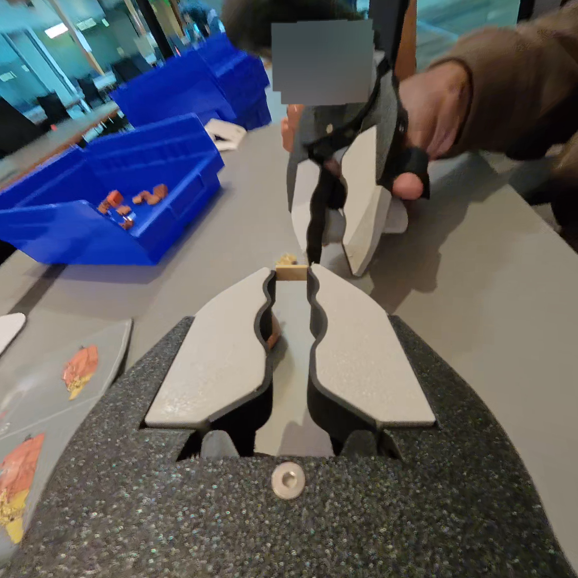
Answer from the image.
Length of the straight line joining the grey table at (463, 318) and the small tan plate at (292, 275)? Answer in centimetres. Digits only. 13.1
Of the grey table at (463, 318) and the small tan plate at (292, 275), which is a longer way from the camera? grey table
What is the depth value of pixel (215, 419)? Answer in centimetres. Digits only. 6.4
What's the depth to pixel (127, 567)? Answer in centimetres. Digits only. 4.0
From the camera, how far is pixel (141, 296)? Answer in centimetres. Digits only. 31.8
